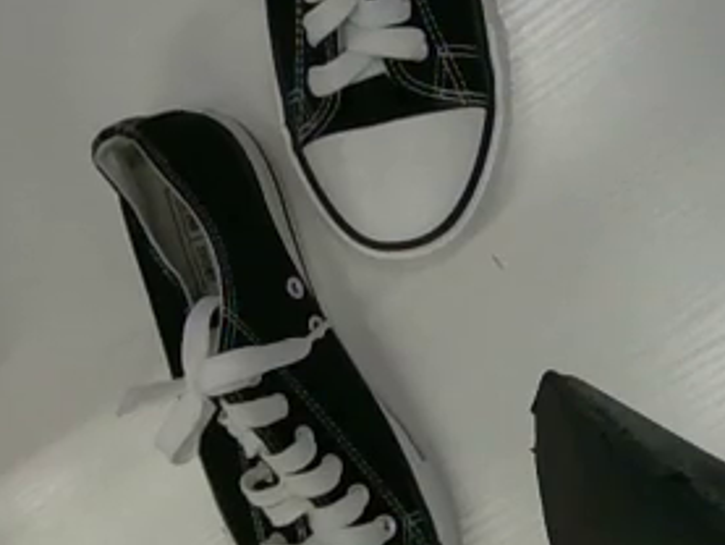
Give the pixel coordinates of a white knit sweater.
I don't see a white knit sweater.
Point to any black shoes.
(291,425)
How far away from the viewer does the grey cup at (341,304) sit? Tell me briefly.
I don't see the grey cup anywhere in the frame.
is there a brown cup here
No
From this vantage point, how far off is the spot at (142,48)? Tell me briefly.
Estimated at 43.3 cm.
